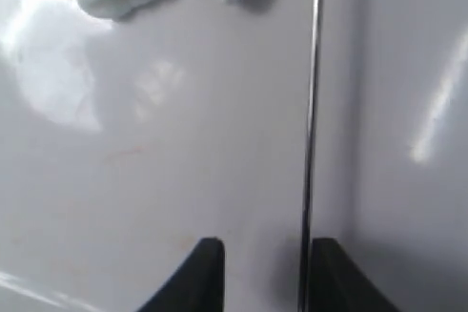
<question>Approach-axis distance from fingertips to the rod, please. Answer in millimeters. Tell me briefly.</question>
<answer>The gripper's remaining advance to be level with the rod is 19 mm.</answer>
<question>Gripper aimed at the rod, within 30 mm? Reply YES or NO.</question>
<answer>YES</answer>
